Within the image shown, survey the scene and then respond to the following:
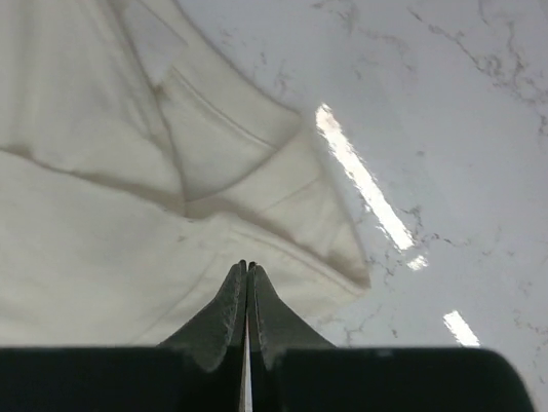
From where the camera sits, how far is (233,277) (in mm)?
125

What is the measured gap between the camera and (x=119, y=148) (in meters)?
0.203

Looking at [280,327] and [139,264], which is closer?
[280,327]

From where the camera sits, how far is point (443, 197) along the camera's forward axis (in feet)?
0.691

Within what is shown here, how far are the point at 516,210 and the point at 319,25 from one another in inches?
5.39

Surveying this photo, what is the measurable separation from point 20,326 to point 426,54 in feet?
0.906

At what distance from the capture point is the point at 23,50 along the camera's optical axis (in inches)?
7.38

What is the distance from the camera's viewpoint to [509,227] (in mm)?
216

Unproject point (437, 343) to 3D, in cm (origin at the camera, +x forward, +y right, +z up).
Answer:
(24.2, 9.8, -8.2)

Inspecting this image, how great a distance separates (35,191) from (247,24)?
0.468ft

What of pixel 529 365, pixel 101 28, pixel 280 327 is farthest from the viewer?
pixel 529 365

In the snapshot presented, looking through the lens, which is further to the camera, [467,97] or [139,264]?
[139,264]

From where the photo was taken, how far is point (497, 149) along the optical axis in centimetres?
20.2

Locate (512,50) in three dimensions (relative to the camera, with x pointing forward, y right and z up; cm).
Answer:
(18.7, 10.7, 7.0)

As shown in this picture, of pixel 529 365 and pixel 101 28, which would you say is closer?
pixel 101 28

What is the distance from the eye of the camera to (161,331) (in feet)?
0.787

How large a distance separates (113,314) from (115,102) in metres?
0.126

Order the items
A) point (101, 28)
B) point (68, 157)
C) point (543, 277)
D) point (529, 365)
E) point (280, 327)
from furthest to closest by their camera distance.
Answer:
point (529, 365) → point (543, 277) → point (68, 157) → point (101, 28) → point (280, 327)

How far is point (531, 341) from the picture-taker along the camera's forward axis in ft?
0.788

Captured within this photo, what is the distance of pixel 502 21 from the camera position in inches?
7.19

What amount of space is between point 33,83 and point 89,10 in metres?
0.046

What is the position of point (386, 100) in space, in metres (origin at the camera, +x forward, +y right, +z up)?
(0.194, 0.053, 0.050)

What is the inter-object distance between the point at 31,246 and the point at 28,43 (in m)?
0.109
